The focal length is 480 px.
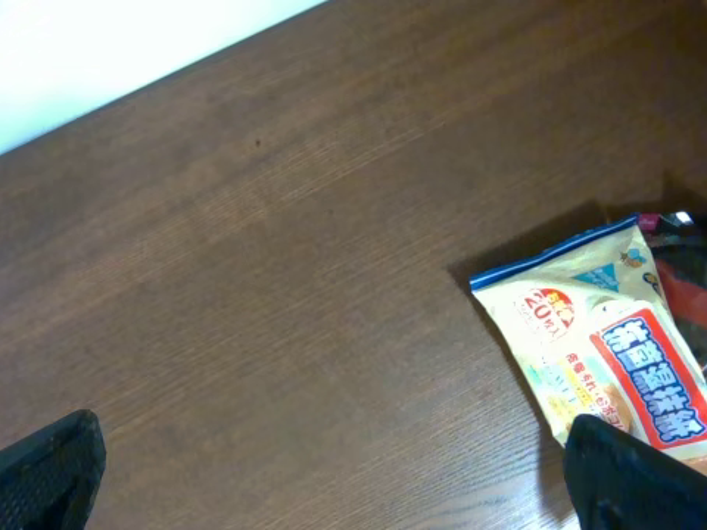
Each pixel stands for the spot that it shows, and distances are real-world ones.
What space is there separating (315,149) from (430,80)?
118 mm

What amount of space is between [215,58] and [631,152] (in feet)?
1.192

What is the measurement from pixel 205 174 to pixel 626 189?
0.349 metres

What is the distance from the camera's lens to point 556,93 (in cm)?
41.8

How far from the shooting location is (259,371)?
36.1 cm

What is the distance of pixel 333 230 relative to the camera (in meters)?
0.385

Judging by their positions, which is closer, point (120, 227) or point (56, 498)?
point (56, 498)

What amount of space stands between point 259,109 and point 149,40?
0.320 ft

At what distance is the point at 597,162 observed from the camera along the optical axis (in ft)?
1.341

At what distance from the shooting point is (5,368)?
0.350 metres

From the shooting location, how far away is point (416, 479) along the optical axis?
1.162 feet

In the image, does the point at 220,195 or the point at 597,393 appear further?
the point at 220,195

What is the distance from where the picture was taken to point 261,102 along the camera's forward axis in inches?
15.79

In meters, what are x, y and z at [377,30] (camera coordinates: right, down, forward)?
(0.021, -0.207, 0.420)

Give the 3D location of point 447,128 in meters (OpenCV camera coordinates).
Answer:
(0.078, -0.115, 0.407)

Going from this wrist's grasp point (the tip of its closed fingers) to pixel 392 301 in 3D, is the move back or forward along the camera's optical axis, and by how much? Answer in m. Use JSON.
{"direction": "forward", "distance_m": 0.282}

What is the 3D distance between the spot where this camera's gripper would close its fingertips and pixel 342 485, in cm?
28.5

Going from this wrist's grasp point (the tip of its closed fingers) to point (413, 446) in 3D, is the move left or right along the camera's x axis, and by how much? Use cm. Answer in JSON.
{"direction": "right", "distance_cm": 4.9}

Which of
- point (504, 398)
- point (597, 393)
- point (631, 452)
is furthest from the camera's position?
point (504, 398)

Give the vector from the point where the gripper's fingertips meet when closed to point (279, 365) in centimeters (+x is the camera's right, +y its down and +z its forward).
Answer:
(-5.2, 4.2, 26.8)

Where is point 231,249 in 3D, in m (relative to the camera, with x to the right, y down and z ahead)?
(-0.097, -0.012, 0.377)

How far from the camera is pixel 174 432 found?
349 millimetres

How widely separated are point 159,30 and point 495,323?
336 millimetres

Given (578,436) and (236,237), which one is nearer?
(578,436)

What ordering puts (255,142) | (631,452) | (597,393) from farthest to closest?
1. (255,142)
2. (597,393)
3. (631,452)

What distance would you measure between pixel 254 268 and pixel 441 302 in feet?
0.490

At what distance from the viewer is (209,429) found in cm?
35.1
